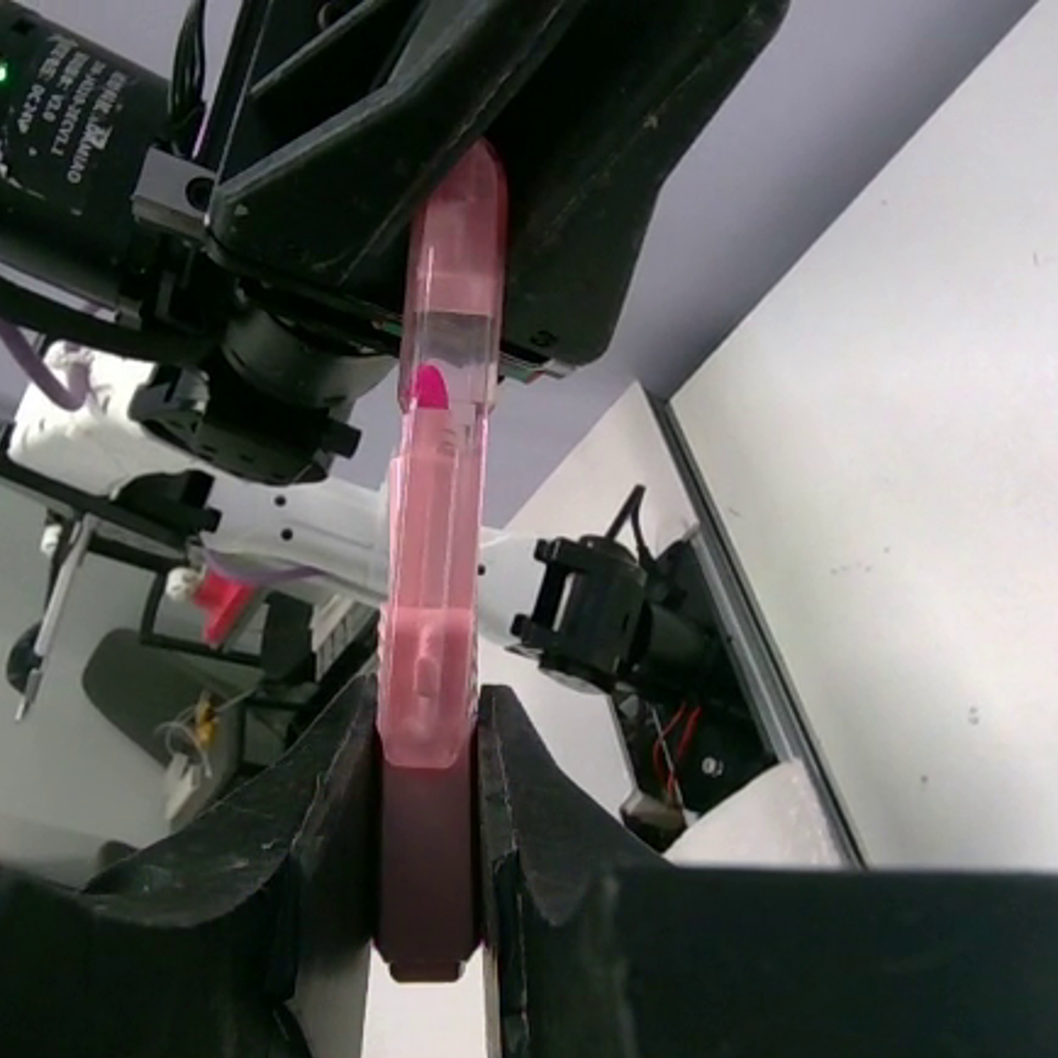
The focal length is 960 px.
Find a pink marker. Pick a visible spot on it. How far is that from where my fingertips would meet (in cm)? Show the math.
Where the fingertips would meet: pixel (432, 701), depth ≈ 14.9 cm
Pink marker: pixel (457, 249), depth ≈ 12.8 cm
Ahead = object depth - fingertip depth = 12.8 - 14.9 = -2.1 cm
Right of the fingertips ≈ 0.4 cm
Down from the fingertips ≈ -6.3 cm
Total distance = √(ahead² + right² + down²) = √((-2.1)² + 0.4² + (-6.3)²) = 6.7 cm
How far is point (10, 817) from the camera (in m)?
2.631
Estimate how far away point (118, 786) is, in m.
2.781
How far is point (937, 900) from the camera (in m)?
0.034
